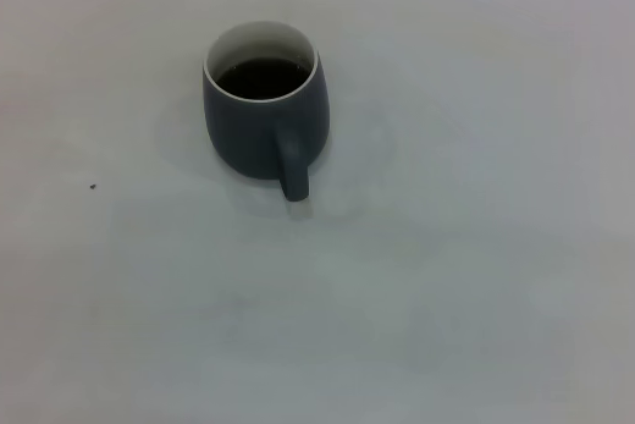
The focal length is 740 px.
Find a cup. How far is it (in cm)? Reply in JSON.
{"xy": [263, 77], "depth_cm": 57.0}
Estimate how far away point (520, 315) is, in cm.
52.2
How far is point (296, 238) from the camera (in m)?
0.55
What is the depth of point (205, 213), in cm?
56.3
